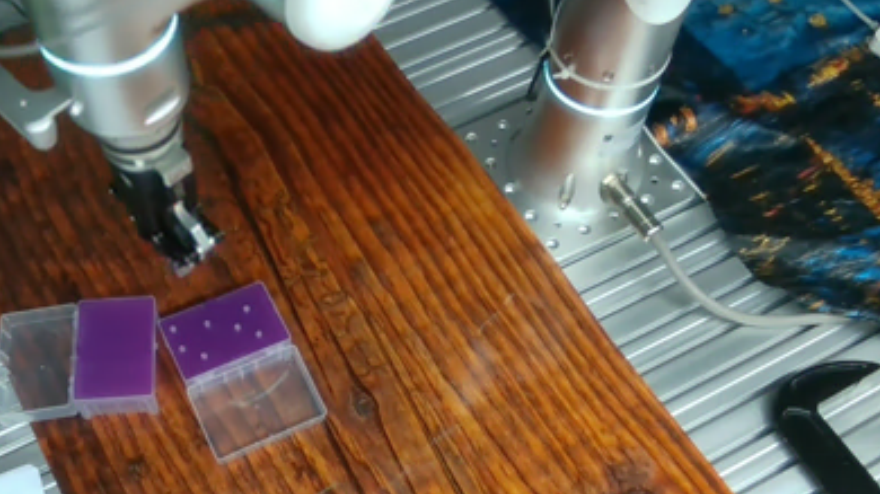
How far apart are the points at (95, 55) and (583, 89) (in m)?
0.572
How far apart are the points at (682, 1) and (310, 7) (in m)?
0.501
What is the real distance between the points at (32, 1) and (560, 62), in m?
0.601
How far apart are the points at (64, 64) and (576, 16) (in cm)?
54.5
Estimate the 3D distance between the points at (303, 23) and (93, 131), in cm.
20.7
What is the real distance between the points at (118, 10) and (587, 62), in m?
0.552
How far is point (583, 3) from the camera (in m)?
1.022
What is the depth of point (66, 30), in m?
0.683
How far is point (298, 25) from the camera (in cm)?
66.8
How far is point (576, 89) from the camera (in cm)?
109.6
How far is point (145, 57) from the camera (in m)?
0.727
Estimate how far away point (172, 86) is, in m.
0.767
